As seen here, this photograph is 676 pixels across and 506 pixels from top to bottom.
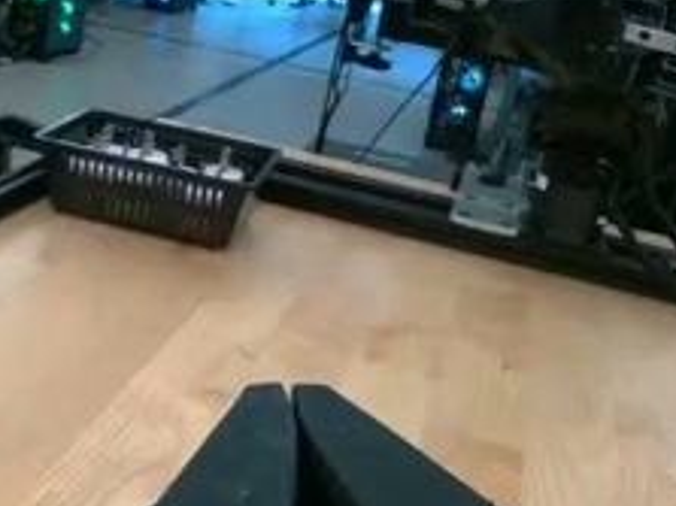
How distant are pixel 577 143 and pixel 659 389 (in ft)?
0.705

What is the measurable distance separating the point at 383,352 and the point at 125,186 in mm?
211

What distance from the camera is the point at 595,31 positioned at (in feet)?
1.821

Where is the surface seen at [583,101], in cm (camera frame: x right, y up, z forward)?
(16.8, 10.6, 72.1)

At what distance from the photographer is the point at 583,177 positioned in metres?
0.748

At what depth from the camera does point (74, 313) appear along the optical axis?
1.731ft

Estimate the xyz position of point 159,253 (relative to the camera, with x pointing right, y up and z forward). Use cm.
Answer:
(-11.8, 0.0, 63.3)

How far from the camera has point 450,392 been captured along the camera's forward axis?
53.5 centimetres

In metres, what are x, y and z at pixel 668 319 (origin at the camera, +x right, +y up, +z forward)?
(0.221, -0.045, 0.710)

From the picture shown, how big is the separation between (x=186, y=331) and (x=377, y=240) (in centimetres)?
23.6

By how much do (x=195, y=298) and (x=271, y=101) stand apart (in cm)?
348.6

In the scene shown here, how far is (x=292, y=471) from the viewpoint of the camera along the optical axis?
0.275ft

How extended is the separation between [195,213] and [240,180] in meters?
0.038

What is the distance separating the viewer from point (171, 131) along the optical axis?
28.39 inches

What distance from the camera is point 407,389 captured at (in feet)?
1.733

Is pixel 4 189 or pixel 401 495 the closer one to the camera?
pixel 401 495

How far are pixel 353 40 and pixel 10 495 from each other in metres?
0.990

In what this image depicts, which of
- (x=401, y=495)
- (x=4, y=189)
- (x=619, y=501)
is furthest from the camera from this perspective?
(x=4, y=189)

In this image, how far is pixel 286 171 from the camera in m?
0.816

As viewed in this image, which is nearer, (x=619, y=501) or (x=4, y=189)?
(x=619, y=501)

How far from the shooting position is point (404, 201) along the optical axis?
804 millimetres

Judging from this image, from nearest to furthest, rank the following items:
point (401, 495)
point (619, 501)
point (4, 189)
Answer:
point (401, 495) → point (619, 501) → point (4, 189)
